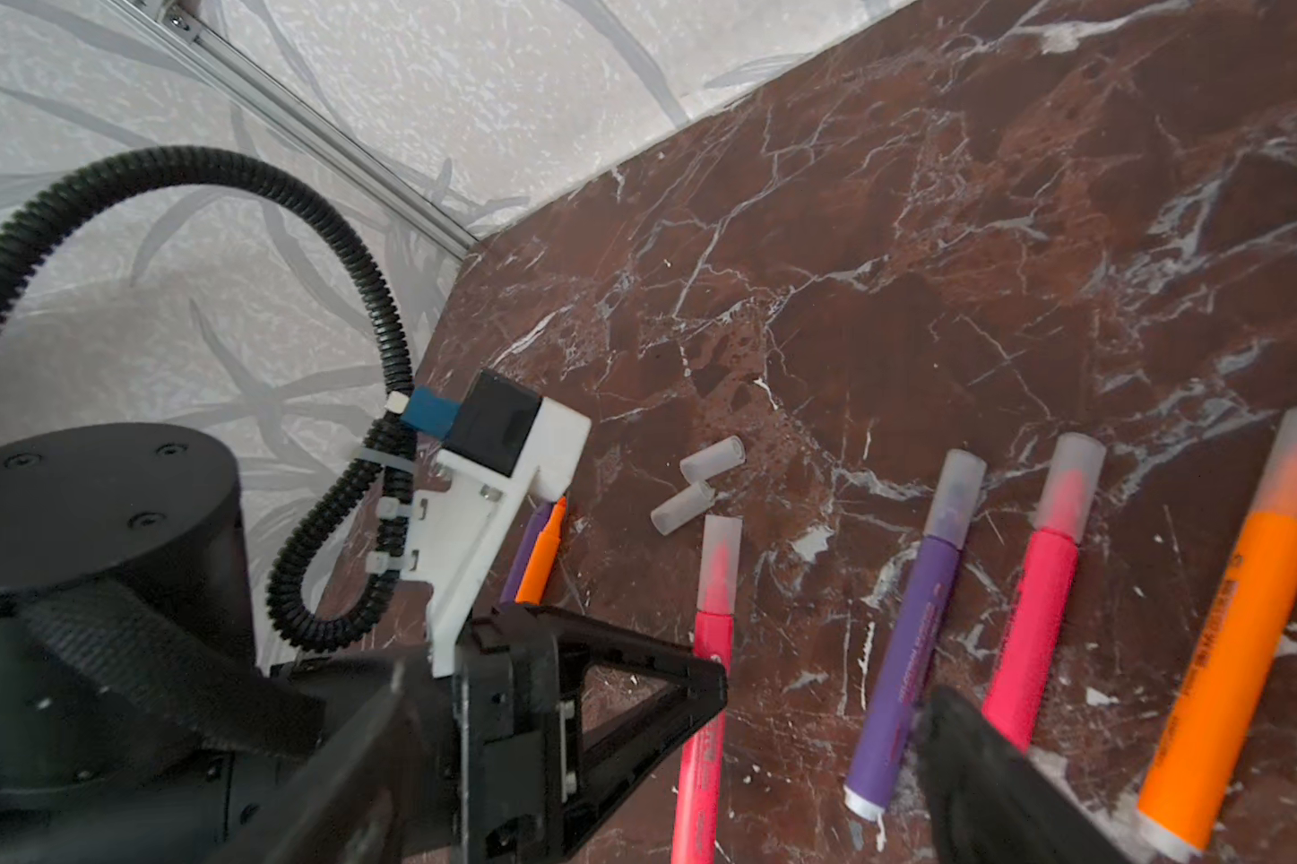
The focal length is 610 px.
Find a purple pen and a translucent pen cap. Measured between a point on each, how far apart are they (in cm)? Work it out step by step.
Purple pen: at (904, 666), depth: about 23.1 cm
Translucent pen cap: at (964, 468), depth: about 25.3 cm
Gap across the image: about 7.5 cm
Depth gap = 25.3 - 23.1 = 2.2 cm
Straight-line distance = sqrt(gap across the image^2 + depth gap^2) = sqrt(7.5^2 + 2.2^2) = 7.8 cm
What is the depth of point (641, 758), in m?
0.210
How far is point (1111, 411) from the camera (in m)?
0.236
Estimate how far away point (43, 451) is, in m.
0.144
